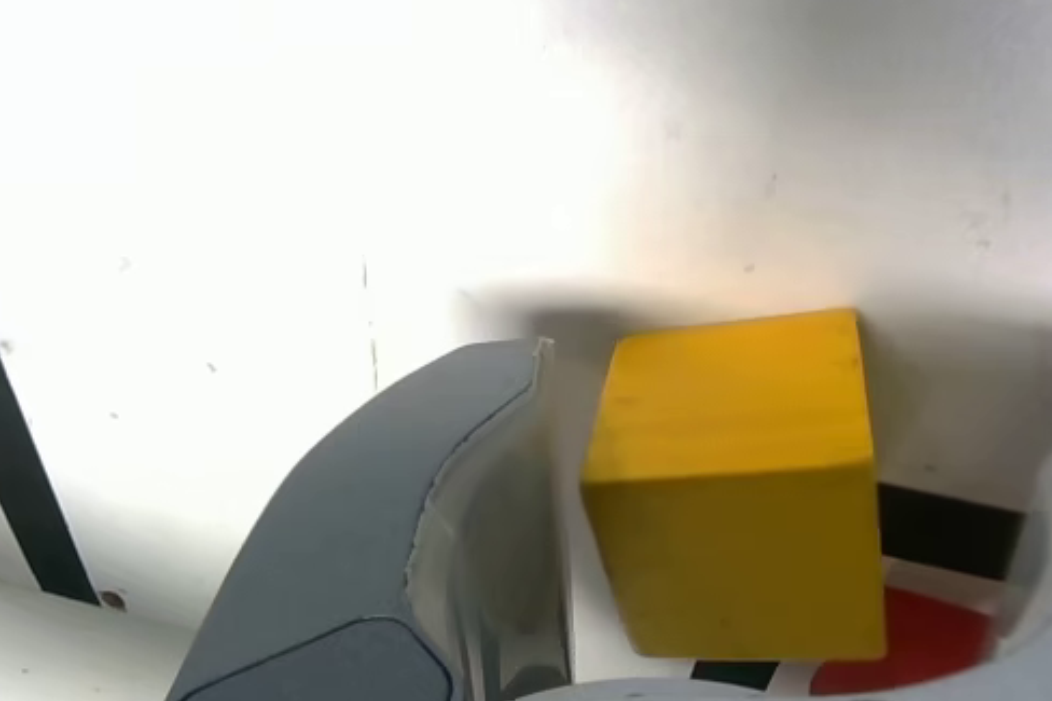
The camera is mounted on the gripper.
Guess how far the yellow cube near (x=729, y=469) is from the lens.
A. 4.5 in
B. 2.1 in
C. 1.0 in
A.
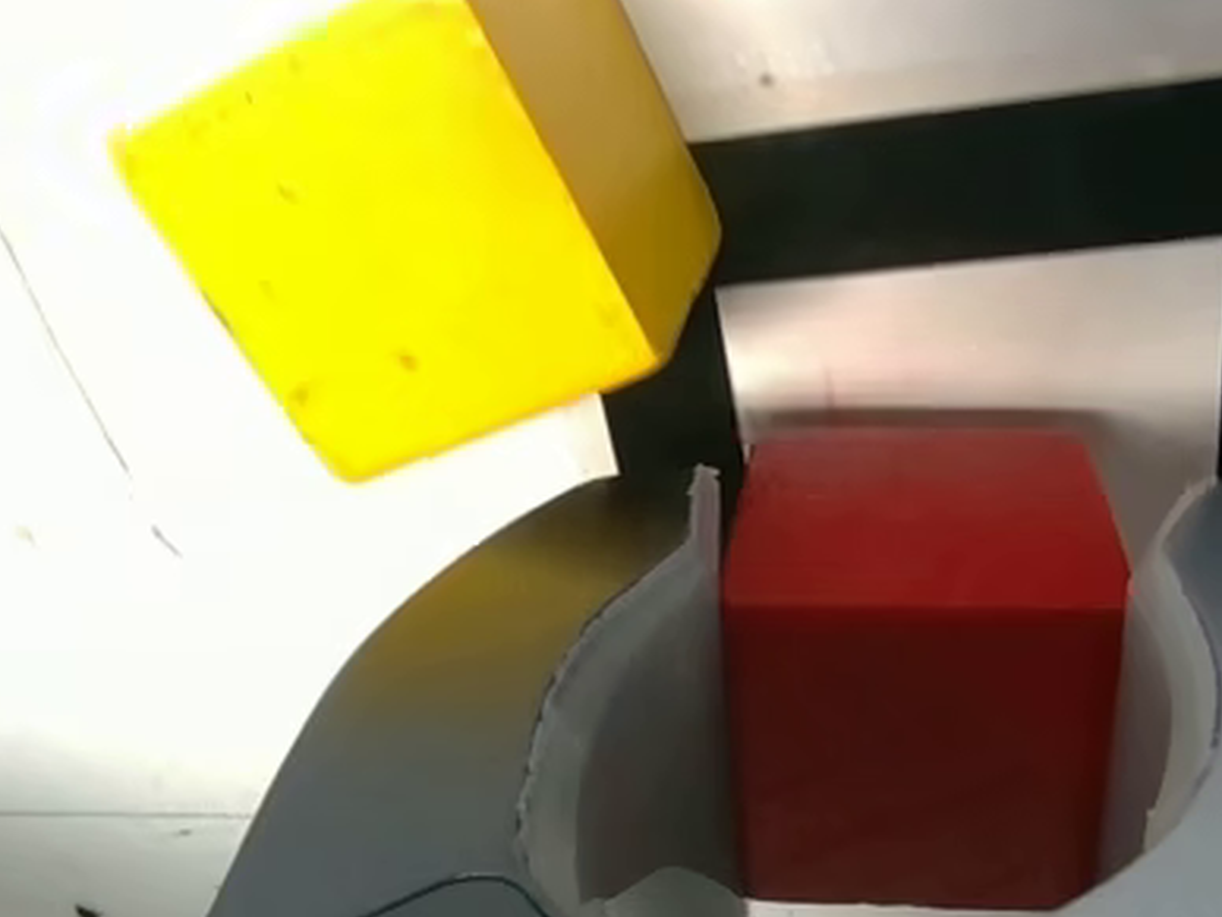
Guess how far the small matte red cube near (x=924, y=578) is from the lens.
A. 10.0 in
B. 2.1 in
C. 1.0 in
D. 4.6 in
D.
